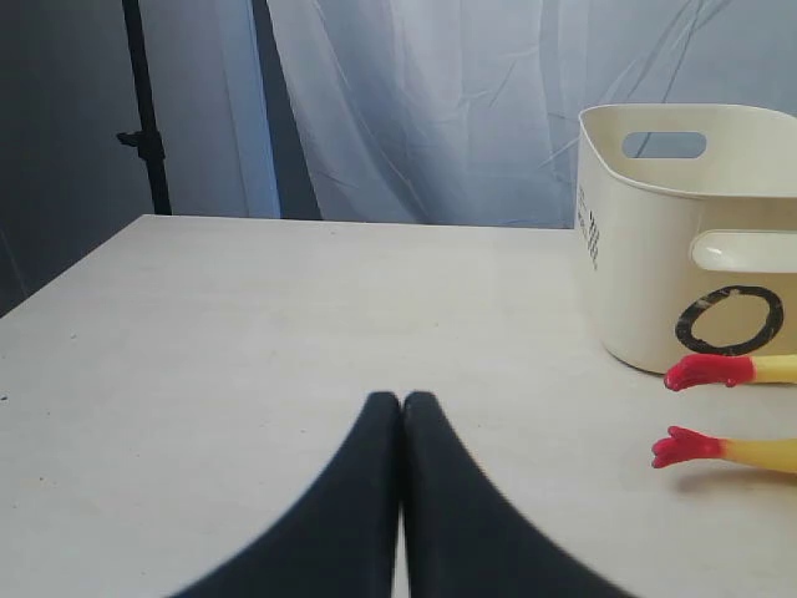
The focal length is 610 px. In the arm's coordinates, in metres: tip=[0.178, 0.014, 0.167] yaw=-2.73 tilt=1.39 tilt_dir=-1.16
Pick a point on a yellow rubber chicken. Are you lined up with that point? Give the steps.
Yellow rubber chicken: at (688, 445)
Where the gripper would land if lowered straight down: below the picture
Gap right in the picture ≈ 0.154 m
Gap up in the picture ≈ 0.147 m
Picture right, in the arm's axes = (cos(yaw), sin(yaw)) = (cos(-2.73), sin(-2.73)) = (-0.916, -0.400)
Picture up, in the arm's axes = (-sin(yaw), cos(yaw)) = (0.400, -0.916)
Move = gap right × picture right + gap up × picture up = 0.154 × (-0.916, -0.400) + 0.147 × (0.400, -0.916) = (-0.082, -0.196) m
New position = tip + move = (0.178, 0.014) + (-0.082, -0.196) = (0.096, -0.182) m
Distance to move = √((-0.082)² + (-0.196)²) = 0.212 m
Lined up (within 0.02 m)? 0.212 ≥ 0.02, so no
